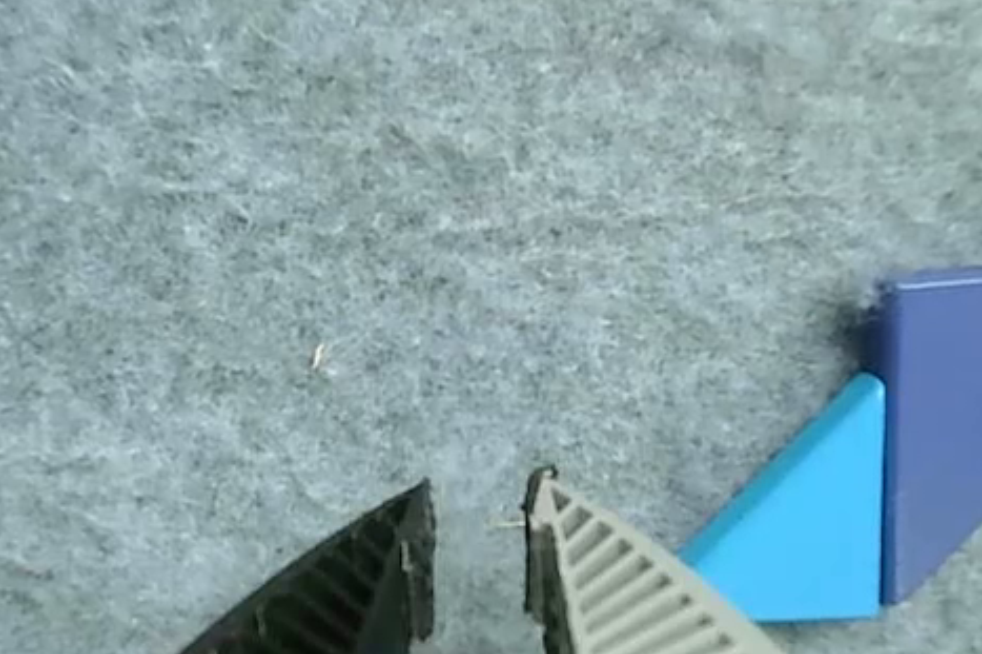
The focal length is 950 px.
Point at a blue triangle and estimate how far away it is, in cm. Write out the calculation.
Location: (789, 552)
Edges: (772, 460), (879, 570)
Size in the image = sqrt((879 - 772)^2 + (570 - 460)^2) = 153 px
Physical size ≈ 2.1 cm
Distance = focal length * physical size / size in the image = 950 * 2.1 / 153 = 13.0 cm
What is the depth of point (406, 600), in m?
0.12
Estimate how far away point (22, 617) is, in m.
0.14
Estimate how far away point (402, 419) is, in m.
0.14
